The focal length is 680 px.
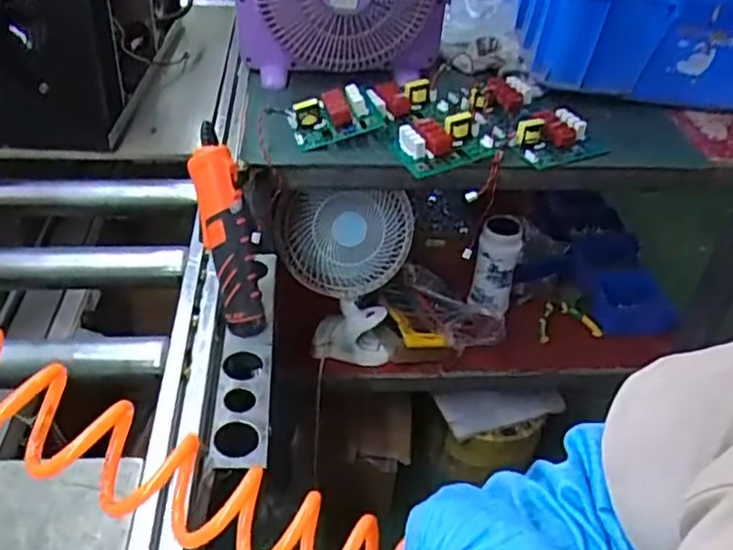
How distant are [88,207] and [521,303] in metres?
0.77

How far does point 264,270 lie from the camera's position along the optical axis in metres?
0.78

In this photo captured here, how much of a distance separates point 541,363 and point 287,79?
24.56 inches

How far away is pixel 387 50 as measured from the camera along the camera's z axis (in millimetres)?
959

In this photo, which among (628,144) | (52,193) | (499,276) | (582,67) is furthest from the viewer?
(499,276)

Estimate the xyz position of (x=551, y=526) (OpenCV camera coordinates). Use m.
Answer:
(0.098, 0.134, 0.366)

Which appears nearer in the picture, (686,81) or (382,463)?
(686,81)

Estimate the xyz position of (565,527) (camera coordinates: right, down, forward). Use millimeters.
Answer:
(105, 134, 364)

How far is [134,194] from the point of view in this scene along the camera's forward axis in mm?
860

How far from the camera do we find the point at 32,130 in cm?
86.0

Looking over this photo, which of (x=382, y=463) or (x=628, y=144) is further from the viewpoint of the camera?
(x=382, y=463)

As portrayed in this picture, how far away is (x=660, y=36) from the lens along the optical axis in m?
0.97

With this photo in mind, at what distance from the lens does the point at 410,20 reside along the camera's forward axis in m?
0.95

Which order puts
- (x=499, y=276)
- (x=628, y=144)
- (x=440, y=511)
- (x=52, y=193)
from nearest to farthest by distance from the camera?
(x=440, y=511) < (x=52, y=193) < (x=628, y=144) < (x=499, y=276)

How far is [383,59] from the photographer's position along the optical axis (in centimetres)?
97.2

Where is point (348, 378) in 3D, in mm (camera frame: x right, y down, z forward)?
(-31, 173, 1142)

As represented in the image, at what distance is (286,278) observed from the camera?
1.05m

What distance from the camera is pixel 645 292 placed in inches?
49.30

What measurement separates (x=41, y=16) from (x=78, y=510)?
56.5 cm

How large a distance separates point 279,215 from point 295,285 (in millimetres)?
136

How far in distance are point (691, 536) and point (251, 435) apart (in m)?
0.42

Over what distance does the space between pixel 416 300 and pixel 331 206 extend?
25.2cm

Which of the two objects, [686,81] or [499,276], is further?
[499,276]
